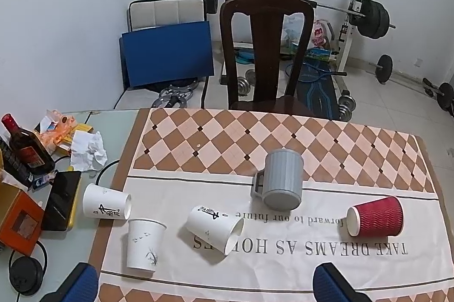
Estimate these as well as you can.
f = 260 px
If a tape measure were stretched from the grey mug to the bottle at pixel [25, 148], which way would it unroll in the image, left or right? -> left
Would the white paper cup at pixel [215, 229] have a smaller row number than the grey mug in an image array where row 0 is the top? -> no
Suppose the red ribbed paper cup at pixel [375, 216] gets bumped rightward in the photo. Does that move it toward the centre? -> no
Supposing the image were spun a quarter turn twice, would the bottle at pixel [25, 148] lie to the left or right of the white paper cup at pixel [215, 229]? -> right
With x increasing toward the image's left edge, which of the red ribbed paper cup at pixel [375, 216] or the white paper cup at pixel [215, 229] has the smaller x? -> the red ribbed paper cup
